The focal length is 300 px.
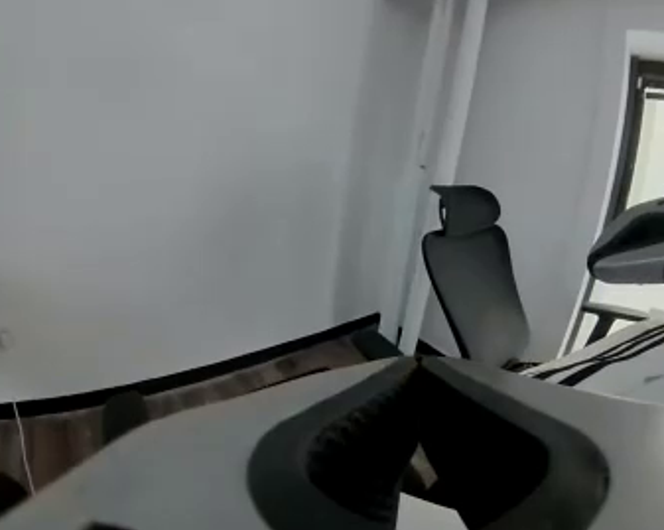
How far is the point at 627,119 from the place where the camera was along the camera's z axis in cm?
80.5

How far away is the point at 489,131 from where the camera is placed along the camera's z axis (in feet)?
3.743

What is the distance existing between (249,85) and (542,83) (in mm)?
1261

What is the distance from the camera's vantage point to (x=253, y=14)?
97.2 cm

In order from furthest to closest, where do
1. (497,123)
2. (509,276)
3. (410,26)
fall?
(410,26) → (497,123) → (509,276)

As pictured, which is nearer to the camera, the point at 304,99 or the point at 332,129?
the point at 304,99

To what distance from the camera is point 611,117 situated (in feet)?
2.357

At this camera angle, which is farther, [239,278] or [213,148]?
[239,278]

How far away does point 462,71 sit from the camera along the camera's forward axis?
1028 millimetres

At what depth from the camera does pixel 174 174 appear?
1.102 metres

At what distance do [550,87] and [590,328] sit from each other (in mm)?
1138

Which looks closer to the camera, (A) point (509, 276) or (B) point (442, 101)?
(A) point (509, 276)

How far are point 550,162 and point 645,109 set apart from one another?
0.629m

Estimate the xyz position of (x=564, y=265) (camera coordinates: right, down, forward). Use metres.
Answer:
(0.950, 0.034, 0.997)

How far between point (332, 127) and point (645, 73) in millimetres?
1587

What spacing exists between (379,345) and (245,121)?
3.304 feet

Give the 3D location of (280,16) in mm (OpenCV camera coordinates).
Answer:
(-280, -1024, 1026)

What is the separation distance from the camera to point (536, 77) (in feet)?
2.988

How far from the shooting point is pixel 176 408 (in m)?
1.356

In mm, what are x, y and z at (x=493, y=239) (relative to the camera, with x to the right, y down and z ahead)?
(596, -83, 996)

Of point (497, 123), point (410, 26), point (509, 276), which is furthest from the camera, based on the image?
point (410, 26)

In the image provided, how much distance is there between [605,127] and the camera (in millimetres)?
748

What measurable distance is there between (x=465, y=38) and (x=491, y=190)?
2.360 feet
